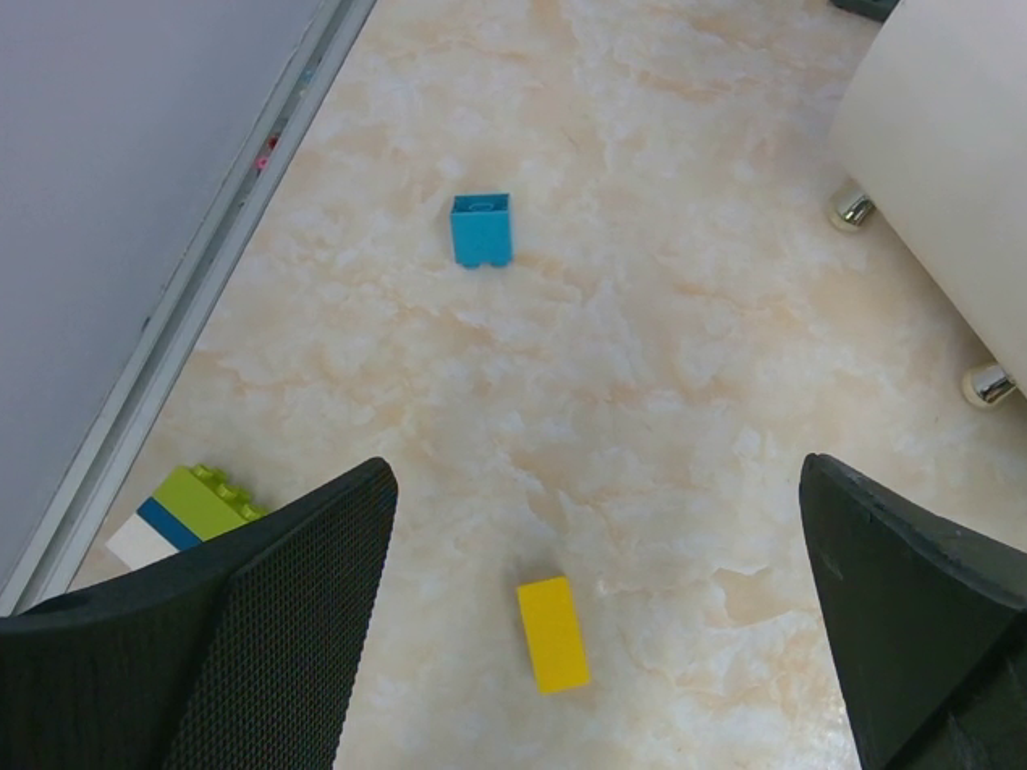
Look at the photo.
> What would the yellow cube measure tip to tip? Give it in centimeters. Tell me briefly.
Based on the photo, the length of the yellow cube is estimated at 5.0 cm.
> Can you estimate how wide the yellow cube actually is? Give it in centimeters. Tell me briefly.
The breadth of the yellow cube is about 2.5 cm.
